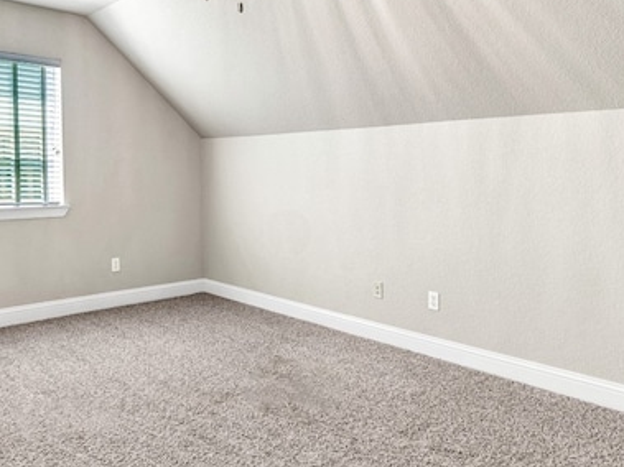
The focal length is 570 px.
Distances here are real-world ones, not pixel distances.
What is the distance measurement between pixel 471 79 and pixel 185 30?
193cm

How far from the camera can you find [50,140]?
4.20 meters

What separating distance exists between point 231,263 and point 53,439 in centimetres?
275

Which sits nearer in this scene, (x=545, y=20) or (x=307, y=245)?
(x=545, y=20)

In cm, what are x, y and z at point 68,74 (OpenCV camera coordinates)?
(-192, -125, 421)

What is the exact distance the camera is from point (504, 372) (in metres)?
3.38

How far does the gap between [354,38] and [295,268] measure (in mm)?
1916

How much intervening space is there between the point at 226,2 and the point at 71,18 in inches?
63.3

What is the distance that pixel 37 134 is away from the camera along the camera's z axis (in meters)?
4.12

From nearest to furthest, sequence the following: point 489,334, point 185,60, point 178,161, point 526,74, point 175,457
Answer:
1. point 175,457
2. point 526,74
3. point 489,334
4. point 185,60
5. point 178,161

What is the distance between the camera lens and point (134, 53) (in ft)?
14.4

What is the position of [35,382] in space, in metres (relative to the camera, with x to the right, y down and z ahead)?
(-1.51, 0.82, 3.00)

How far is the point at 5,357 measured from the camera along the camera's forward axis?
3349mm

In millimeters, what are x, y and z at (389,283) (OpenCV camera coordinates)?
(496, 325, 3906)

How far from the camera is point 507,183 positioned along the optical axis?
3.32 metres

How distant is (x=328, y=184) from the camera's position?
4.20 meters

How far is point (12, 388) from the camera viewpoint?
2.90 metres

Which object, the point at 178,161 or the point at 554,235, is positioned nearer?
the point at 554,235

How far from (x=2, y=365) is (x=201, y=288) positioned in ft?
7.30

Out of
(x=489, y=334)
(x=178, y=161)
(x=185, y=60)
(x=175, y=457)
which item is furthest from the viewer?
(x=178, y=161)

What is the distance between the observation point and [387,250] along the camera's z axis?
3895mm

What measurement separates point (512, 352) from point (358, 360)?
33.5 inches
